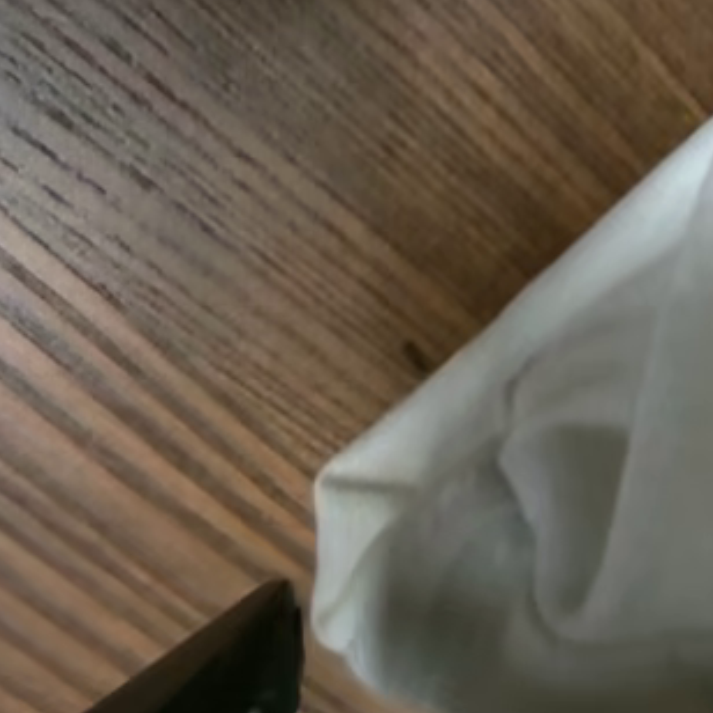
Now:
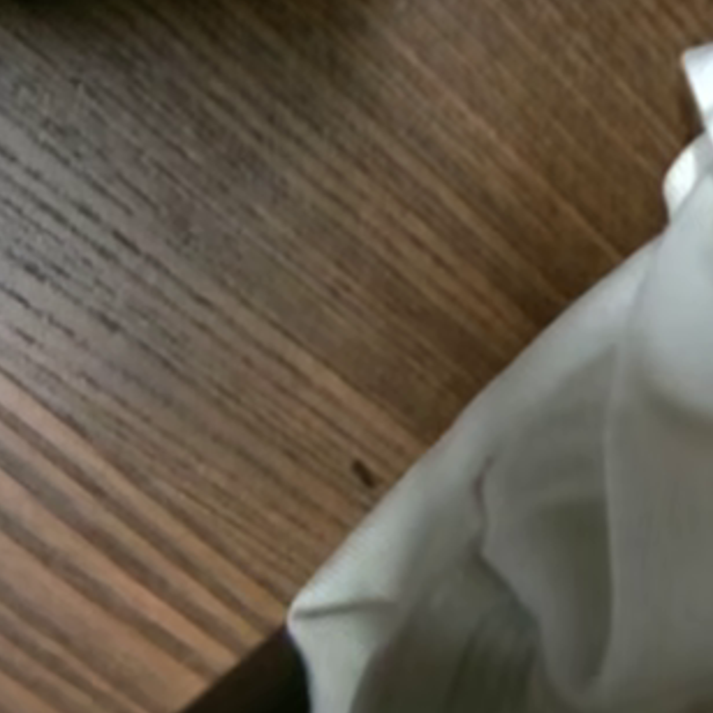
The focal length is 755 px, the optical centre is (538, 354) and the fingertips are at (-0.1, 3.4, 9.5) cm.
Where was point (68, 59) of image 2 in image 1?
out of view
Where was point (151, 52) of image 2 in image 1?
out of view
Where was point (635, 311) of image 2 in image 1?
[708, 181]
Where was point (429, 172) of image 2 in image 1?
[496, 10]
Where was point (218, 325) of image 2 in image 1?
[261, 184]
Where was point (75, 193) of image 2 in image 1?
[102, 28]
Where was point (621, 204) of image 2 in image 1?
[708, 52]
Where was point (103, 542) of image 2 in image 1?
[139, 424]
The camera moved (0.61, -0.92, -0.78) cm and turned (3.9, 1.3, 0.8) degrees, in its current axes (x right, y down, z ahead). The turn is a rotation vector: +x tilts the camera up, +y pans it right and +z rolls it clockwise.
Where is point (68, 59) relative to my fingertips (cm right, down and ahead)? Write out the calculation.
Same point in image 1: out of view, so can't triangulate
Depth by eye ≈ 8.1 cm
Right of the camera = (x − centre x) × depth ÷ focal length = (68 − 538) × 8.1 ÷ 755 = -5.0 cm
Down from the camera = (y − centre y) × depth ÷ focal length = (59 − 354) × 8.1 ÷ 755 = -3.2 cm
From the fingertips = (right, down, depth) − fingertips = (-5.0, -3.2, 8.1) − (-0.1, 3.4, 9.5) = (-4.9, -6.6, -1.4) cm
Would closing now pinch that exact spot? no
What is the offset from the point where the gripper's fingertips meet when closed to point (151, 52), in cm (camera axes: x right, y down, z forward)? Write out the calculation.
Same point in image 1: out of view, so can't triangulate
Depth by eye ≈ 8.2 cm
Right of the camera = (x − centre x) × depth ÷ focal length = (151 − 538) × 8.2 ÷ 755 = -4.2 cm
Down from the camera = (y − centre y) × depth ÷ focal length = (52 − 354) × 8.2 ÷ 755 = -3.3 cm
From the fingertips = (right, down, depth) − fingertips = (-4.2, -3.3, 8.2) − (-0.1, 3.4, 9.5) = (-4.1, -6.7, -1.3) cm
Would closing now pinch that exact spot? no
